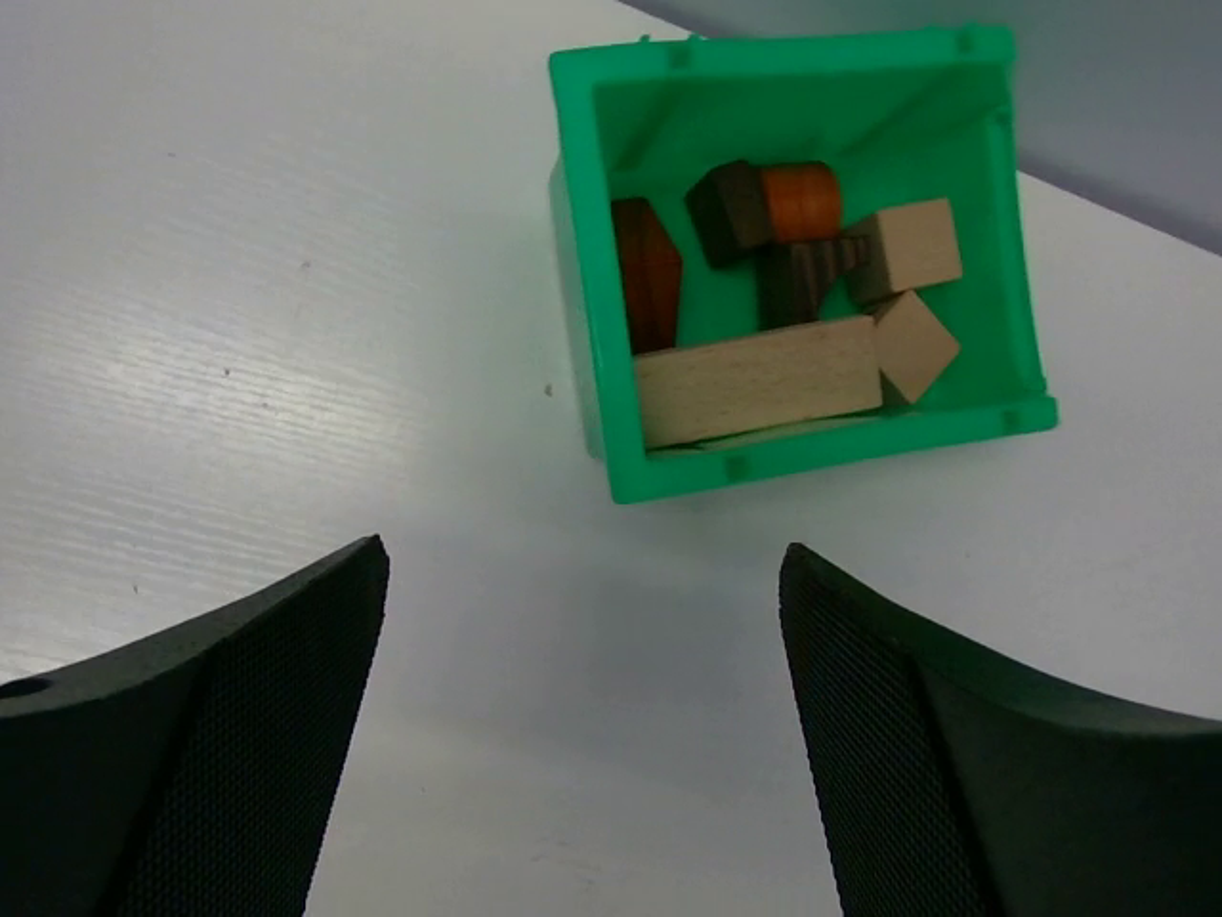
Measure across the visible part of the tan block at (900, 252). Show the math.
Physical span ~ 2.8 cm
Edges: (889, 209), (910, 287)
Span in the image = sqrt((910 - 889)**2 + (287 - 209)**2) = 81 px
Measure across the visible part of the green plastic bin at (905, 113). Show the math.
Physical span ~ 12.0 cm
Edges: (772, 41), (822, 464)
Span in the image = sqrt((822 - 772)**2 + (464 - 41)**2) = 426 px
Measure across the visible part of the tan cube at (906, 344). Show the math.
Physical span ~ 3.4 cm
Edges: (877, 310), (937, 379)
Span in the image = sqrt((937 - 877)**2 + (379 - 310)**2) = 91 px
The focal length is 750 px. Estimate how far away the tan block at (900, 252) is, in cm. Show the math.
Depth = focal length * physical span / span in the image = 750 * 2.8 / 81 = 25.9 cm
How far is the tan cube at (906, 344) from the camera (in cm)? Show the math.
Depth = focal length * physical span / span in the image = 750 * 3.4 / 91 = 28.0 cm
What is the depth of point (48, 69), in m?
0.239
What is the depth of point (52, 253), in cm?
24.0
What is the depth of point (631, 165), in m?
0.258
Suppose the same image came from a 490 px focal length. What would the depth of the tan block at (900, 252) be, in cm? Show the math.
Depth = focal length * physical span / span in the image = 490 * 2.8 / 81 = 16.9 cm
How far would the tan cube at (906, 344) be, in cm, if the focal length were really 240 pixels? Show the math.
Depth = focal length * physical span / span in the image = 240 * 3.4 / 91 = 9.0 cm
